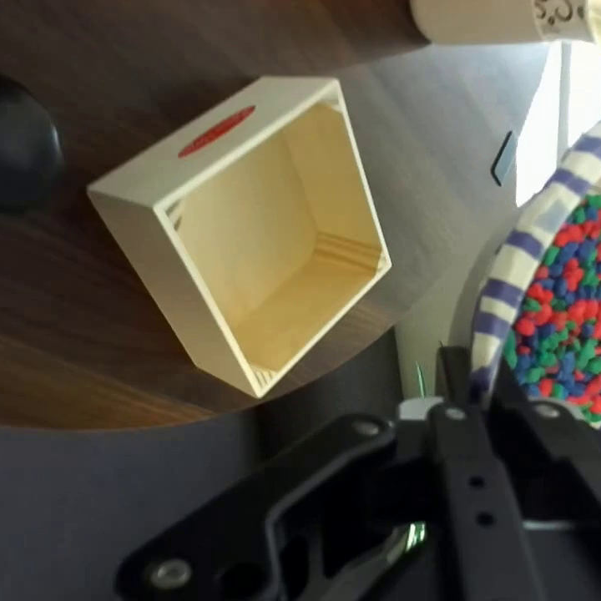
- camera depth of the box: 32.4 cm
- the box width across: 14.2 cm
